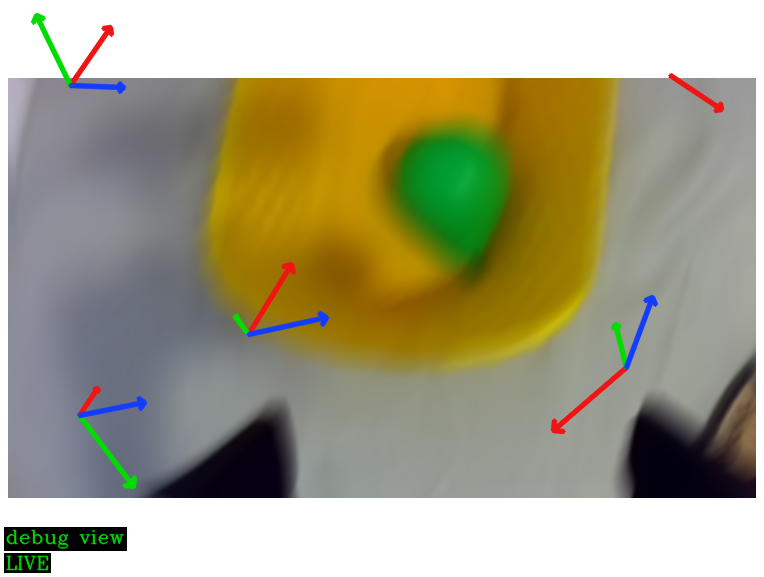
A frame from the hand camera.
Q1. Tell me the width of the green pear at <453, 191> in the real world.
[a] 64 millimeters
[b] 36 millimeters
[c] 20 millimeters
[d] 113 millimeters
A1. [a] 64 millimeters

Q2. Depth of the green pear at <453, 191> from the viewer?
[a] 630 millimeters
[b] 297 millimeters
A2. [b] 297 millimeters

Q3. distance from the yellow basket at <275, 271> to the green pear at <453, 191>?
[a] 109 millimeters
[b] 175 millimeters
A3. [a] 109 millimeters

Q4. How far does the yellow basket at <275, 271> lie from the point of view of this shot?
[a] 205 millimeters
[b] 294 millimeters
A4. [b] 294 millimeters

